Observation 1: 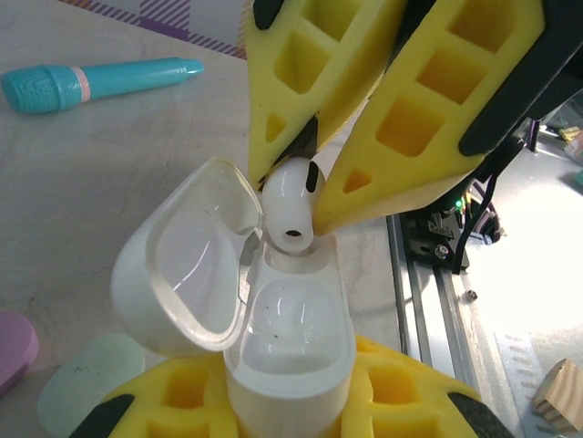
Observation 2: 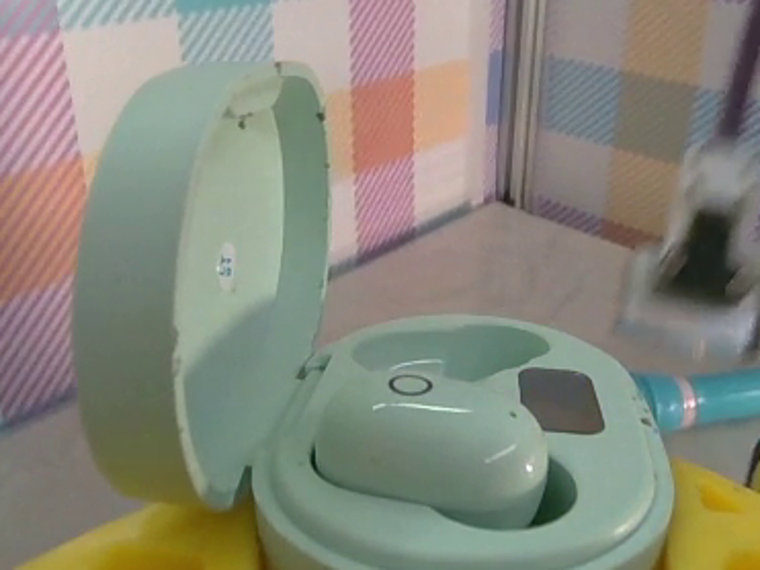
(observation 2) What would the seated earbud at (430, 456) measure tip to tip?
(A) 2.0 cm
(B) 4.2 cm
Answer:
(A) 2.0 cm
